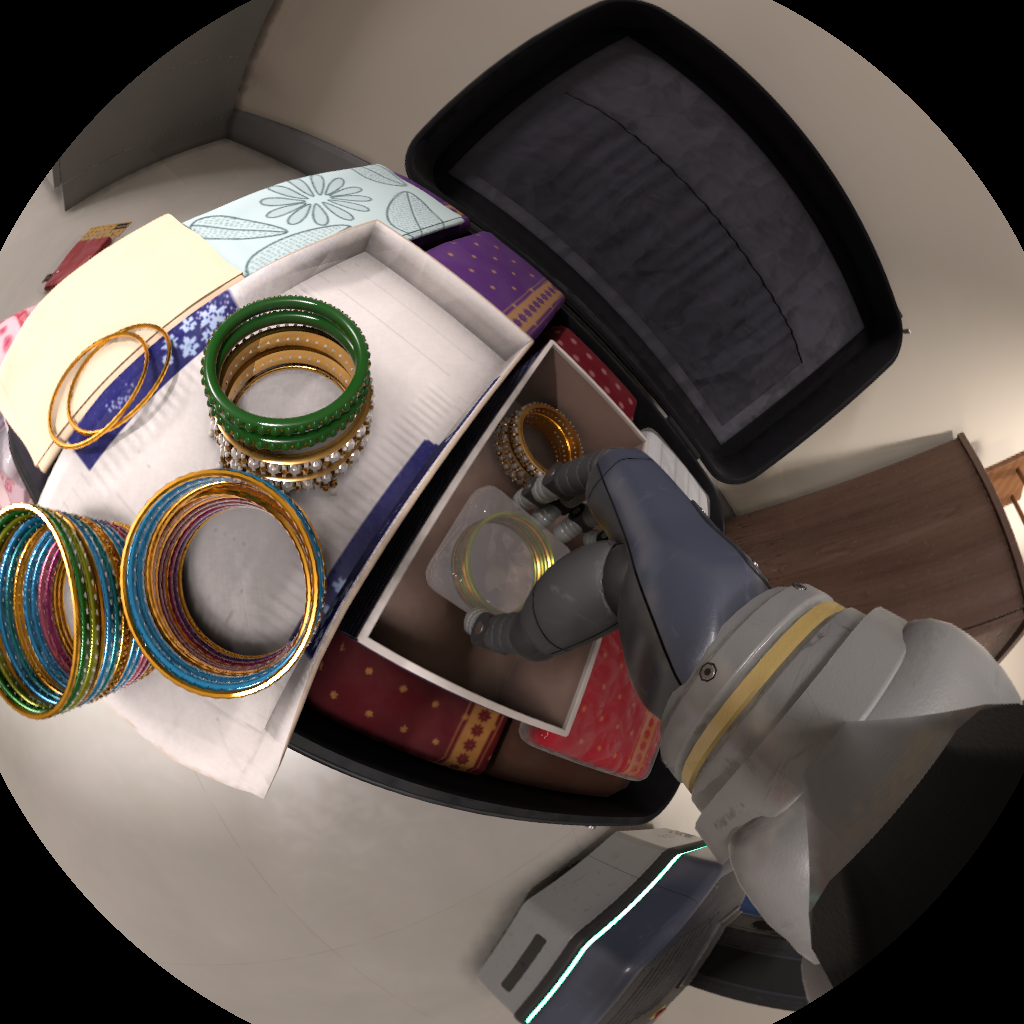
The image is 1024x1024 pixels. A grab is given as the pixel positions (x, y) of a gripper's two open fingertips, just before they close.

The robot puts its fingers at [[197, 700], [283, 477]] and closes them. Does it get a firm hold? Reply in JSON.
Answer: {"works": true}

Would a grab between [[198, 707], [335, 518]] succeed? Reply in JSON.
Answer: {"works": true}

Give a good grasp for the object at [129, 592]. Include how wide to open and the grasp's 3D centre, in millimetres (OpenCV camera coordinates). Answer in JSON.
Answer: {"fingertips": [[212, 705], [272, 474]], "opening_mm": 87, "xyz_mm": [-95, 25, 89]}

